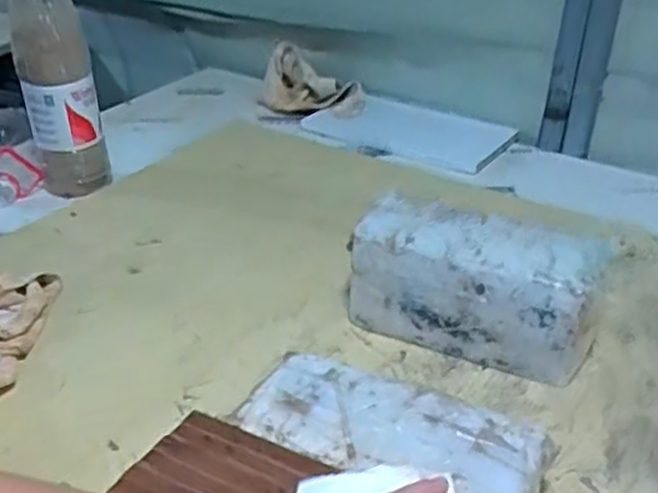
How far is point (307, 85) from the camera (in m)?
1.085
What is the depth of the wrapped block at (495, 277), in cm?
65.8
